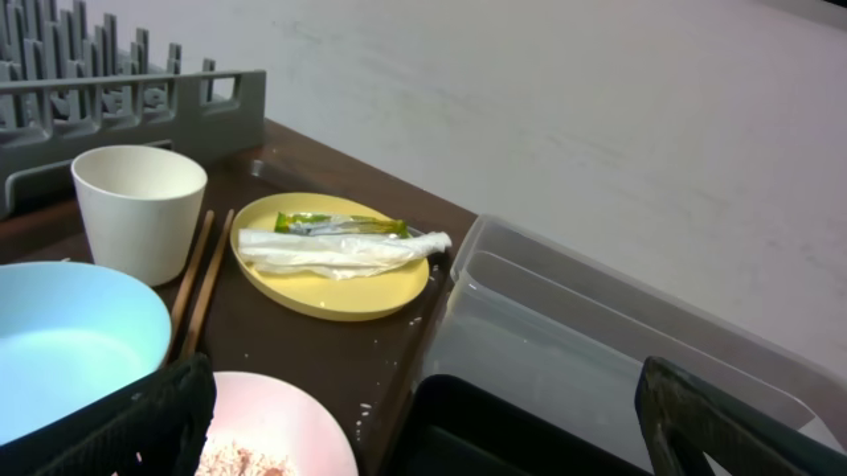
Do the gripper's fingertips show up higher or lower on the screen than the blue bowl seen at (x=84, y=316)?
Lower.
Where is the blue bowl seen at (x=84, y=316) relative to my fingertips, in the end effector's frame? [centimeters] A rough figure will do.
Left: 21 centimeters; down: 8 centimeters; forward: 15 centimeters.
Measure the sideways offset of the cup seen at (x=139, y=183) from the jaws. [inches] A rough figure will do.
Left: 8 inches.
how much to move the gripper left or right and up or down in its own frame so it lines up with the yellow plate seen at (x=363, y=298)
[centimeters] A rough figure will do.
Left: 5 centimeters; down: 14 centimeters.
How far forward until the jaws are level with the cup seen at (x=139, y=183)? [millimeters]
Approximately 221 millimeters.
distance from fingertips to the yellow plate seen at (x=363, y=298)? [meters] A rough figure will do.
Approximately 0.29 meters.
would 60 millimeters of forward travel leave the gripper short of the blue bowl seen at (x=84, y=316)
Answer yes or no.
Yes.
